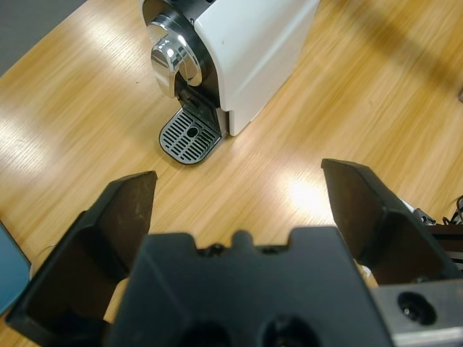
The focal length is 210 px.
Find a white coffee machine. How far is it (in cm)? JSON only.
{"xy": [224, 54], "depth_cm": 18.9}
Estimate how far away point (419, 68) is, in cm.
41.4
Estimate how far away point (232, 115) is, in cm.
29.3
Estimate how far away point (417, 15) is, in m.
0.439
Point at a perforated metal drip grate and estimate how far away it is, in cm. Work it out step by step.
Pixel: (187, 139)
Endpoints: (167, 124), (207, 154)
Apparent span = √((207 − 167)² + (154 − 124)²) = 50 px
True span ≈ 8.3 cm
Depth = focal length × true span ÷ apparent span = 210 × 8.3 ÷ 50 = 34.9 cm
